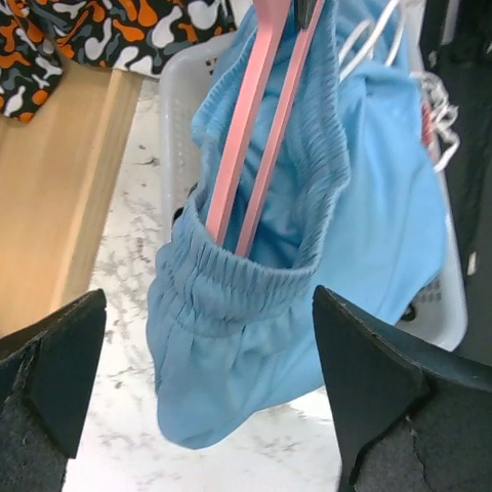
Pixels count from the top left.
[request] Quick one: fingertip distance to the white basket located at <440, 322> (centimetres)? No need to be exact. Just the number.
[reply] 28
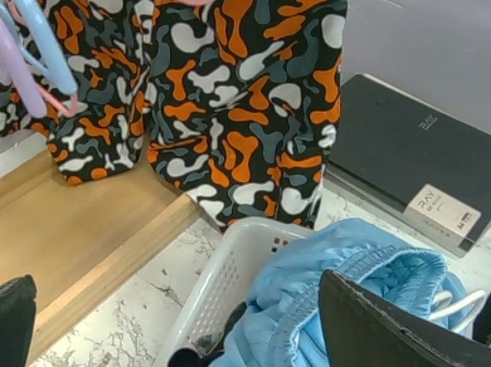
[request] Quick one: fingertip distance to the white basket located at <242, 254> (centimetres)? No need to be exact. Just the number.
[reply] 43
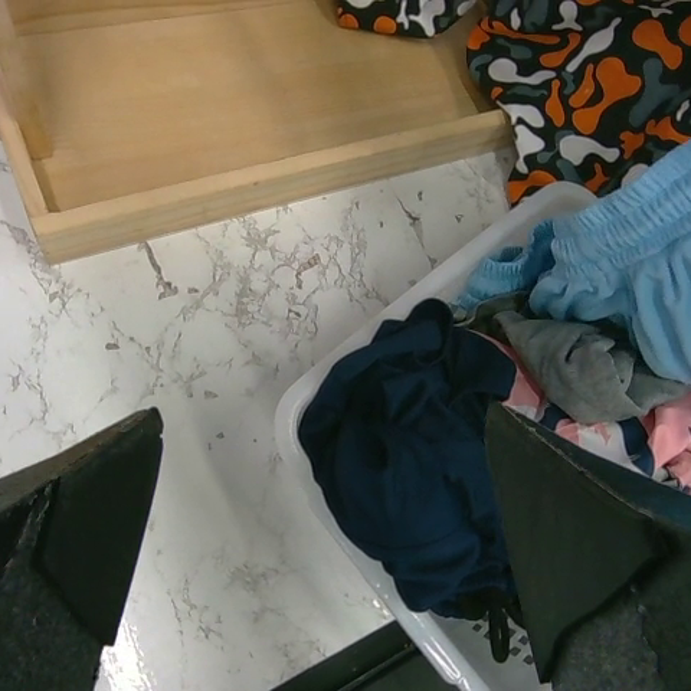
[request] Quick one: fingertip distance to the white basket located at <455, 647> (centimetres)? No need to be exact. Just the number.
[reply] 27
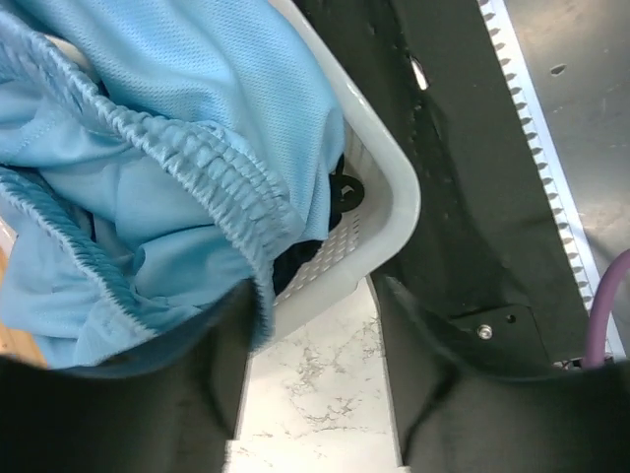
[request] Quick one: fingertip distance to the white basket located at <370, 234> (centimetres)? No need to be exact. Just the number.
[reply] 7
